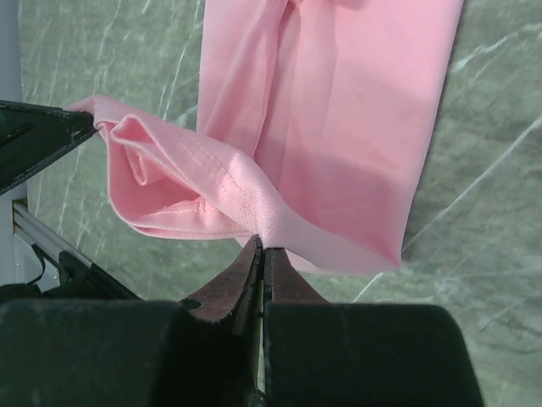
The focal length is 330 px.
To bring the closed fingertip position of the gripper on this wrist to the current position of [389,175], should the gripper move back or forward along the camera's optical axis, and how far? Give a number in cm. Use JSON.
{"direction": "forward", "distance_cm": 9.9}

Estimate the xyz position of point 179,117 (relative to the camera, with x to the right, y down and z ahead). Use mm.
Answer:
(-108, -92, 363)

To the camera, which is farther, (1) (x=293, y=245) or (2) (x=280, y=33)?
(2) (x=280, y=33)

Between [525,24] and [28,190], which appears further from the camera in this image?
[28,190]

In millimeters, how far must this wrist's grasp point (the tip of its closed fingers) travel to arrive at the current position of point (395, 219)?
136

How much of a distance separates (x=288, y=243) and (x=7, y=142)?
7.33 inches

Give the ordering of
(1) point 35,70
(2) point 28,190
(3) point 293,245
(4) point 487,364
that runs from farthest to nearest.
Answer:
(2) point 28,190 > (1) point 35,70 > (4) point 487,364 > (3) point 293,245

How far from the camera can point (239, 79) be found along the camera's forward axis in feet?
0.959

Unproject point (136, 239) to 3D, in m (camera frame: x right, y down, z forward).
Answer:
(-0.190, 0.051, 0.447)

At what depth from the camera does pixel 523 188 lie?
0.209 meters

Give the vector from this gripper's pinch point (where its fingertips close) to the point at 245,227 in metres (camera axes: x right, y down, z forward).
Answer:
(-0.009, -0.007, 0.000)

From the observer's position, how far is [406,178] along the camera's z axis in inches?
9.57

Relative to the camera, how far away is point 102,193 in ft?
1.553

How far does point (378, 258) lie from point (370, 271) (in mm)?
15

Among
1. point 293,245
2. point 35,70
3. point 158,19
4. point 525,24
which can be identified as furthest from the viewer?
point 35,70

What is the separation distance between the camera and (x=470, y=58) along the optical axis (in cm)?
21.2

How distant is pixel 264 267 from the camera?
105 millimetres

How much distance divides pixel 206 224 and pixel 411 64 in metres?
0.178

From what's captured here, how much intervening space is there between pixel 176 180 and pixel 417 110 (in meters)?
0.171

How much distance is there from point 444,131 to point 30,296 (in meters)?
0.517

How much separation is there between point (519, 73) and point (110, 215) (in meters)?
0.483

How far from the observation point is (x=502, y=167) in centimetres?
21.3

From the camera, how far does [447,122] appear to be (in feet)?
0.741

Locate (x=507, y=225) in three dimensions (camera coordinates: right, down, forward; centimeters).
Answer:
(15.2, 1.5, 21.7)

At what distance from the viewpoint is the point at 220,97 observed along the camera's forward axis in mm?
304

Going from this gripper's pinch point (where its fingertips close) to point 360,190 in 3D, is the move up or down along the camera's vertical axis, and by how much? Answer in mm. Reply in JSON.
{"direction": "up", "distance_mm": 27}
